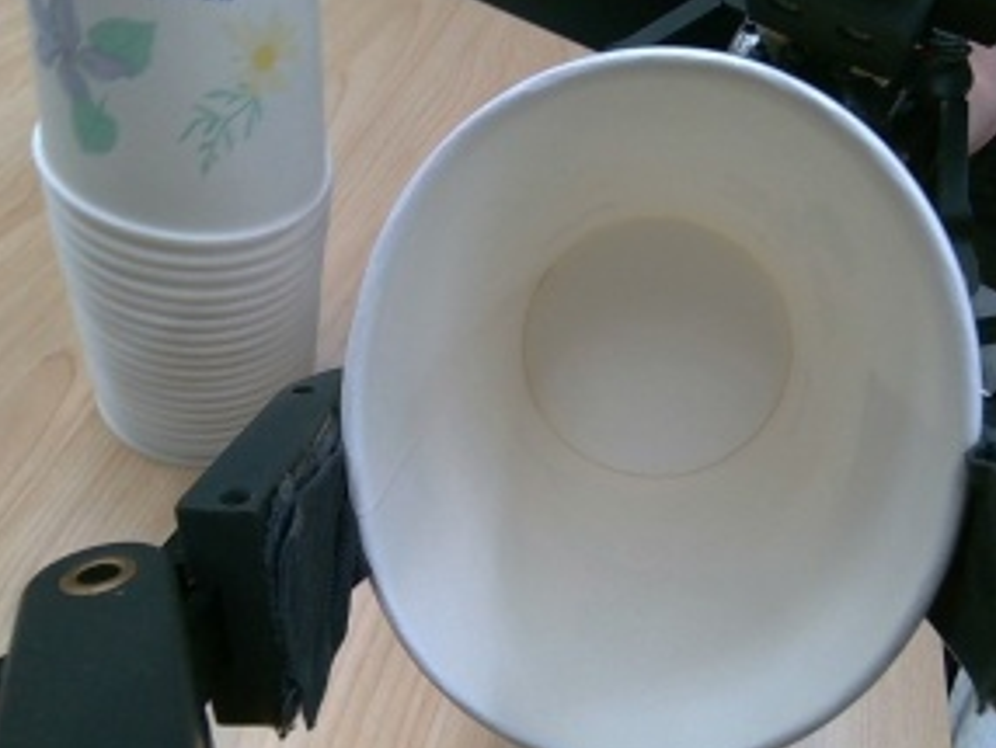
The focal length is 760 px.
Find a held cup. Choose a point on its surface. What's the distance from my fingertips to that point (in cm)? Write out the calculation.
Where the fingertips would meet: at (608, 457), depth ≈ 11.4 cm
Held cup: at (659, 544), depth ≈ 12.1 cm
Forward = object depth - fingertip depth = 12.1 - 11.4 = 0.7 cm
Right of the fingertips ≈ 0.9 cm
Down from the fingertips ≈ 1.4 cm
Distance = √(forward² + right² + down²) = √(0.7² + 0.9² + 1.4²) = 1.8 cm
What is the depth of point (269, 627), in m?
0.072
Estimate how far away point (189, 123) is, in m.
0.166
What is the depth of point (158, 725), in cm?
5.2
